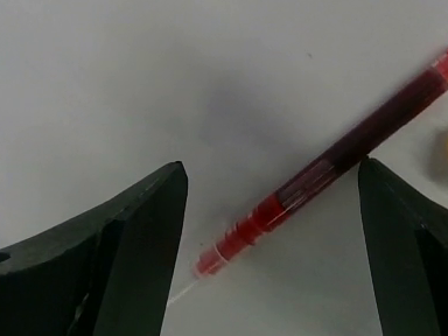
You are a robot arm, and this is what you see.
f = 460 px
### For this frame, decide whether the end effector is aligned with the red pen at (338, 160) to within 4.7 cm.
Yes

